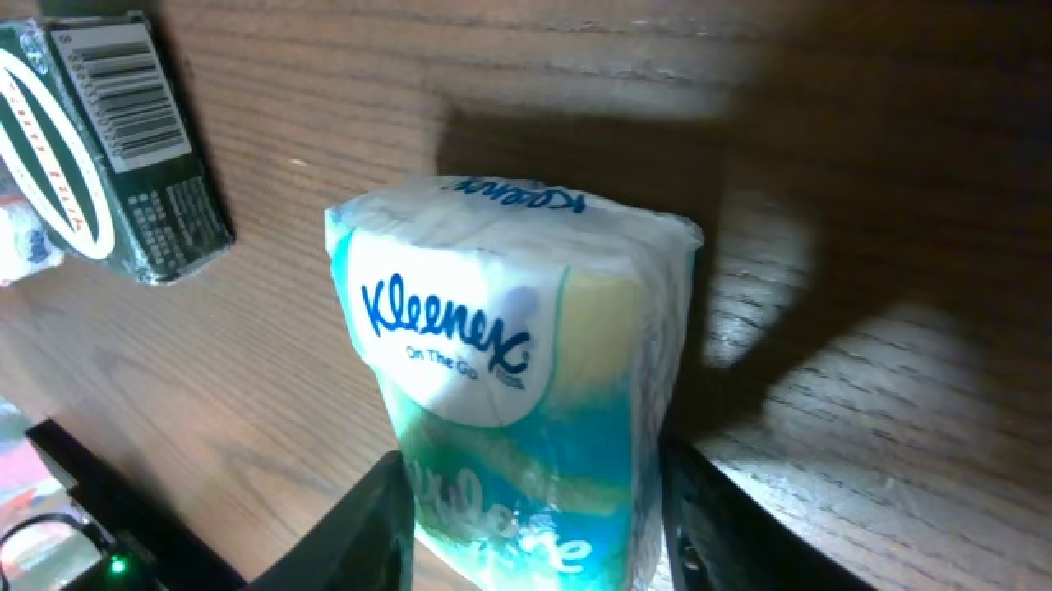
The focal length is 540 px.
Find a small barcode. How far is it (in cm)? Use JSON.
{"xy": [115, 66], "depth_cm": 11.9}
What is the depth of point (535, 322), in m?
0.065
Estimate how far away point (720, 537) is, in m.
0.064
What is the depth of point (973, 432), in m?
0.070
